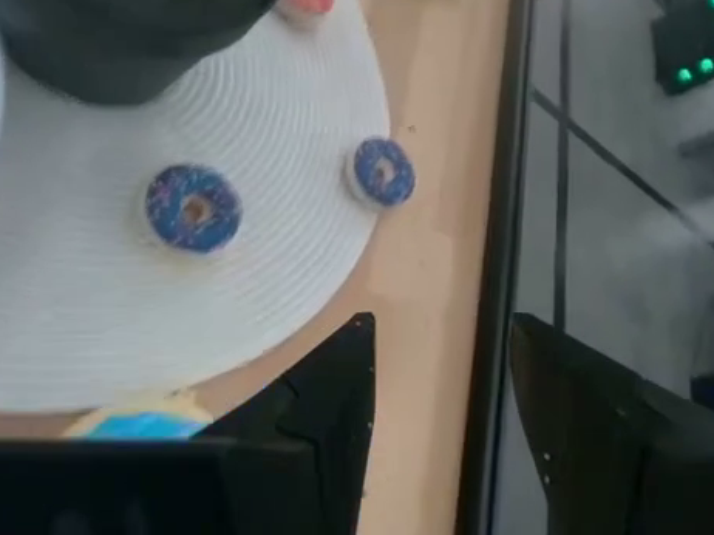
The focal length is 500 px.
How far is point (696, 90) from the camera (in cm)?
365.8
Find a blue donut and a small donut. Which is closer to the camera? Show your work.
Blue donut: pixel (192, 204), depth ~ 24.6 cm
Small donut: pixel (377, 166), depth ~ 32.7 cm
Depths: 24.6 < 32.7
Closer to the camera: blue donut
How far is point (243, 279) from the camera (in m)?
0.271
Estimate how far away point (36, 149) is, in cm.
22.3
